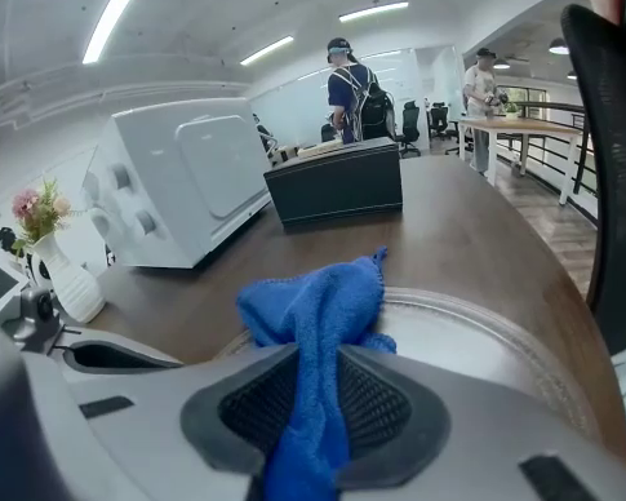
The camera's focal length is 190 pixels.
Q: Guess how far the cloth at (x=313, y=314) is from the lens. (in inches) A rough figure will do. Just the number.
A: 4
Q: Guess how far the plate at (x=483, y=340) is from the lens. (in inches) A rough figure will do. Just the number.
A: 4
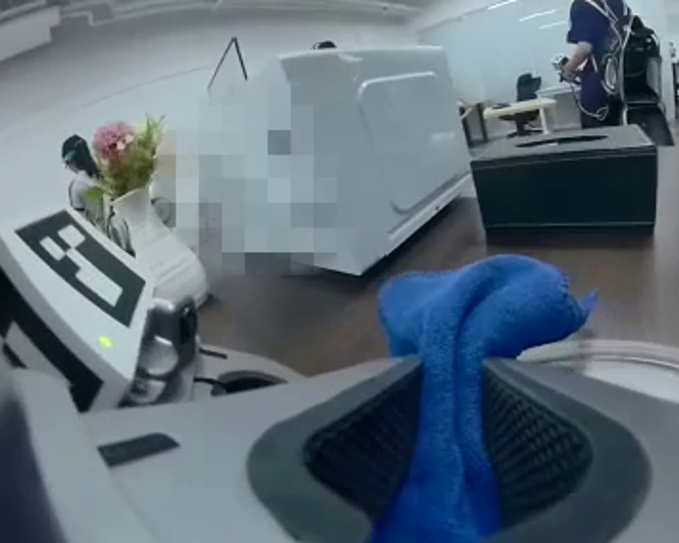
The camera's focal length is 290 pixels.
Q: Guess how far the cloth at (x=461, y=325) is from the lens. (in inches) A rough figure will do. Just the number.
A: 4
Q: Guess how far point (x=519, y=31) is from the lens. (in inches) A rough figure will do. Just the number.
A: 110
